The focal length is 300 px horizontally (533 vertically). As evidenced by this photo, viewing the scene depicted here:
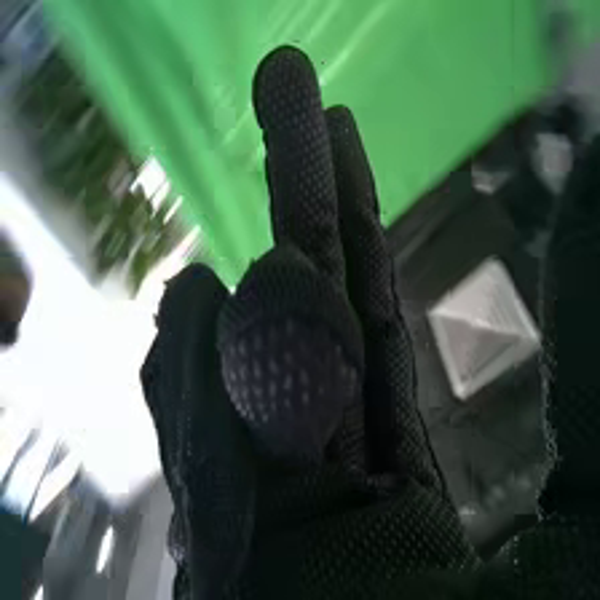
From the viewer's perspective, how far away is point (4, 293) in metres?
1.69

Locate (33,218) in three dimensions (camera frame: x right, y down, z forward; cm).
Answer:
(-209.2, -34.8, 232.9)

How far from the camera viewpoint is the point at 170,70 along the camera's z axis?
1273 millimetres

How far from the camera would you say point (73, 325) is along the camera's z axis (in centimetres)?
262.5

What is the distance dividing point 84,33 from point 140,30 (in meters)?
0.19

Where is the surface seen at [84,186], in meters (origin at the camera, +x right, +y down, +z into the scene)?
(-1.691, -0.486, 2.321)

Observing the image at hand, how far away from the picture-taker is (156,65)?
1.25m

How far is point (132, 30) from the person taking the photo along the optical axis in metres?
1.18

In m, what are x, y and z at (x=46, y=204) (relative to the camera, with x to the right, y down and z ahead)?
(-1.982, -0.405, 2.320)

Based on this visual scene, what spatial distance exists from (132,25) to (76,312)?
2.03 metres

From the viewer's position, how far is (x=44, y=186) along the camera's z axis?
2.28m

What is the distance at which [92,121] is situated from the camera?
2.20 m

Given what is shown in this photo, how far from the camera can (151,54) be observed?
122.9 centimetres

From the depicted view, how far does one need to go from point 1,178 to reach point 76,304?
69.3cm

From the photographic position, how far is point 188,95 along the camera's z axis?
4.341ft
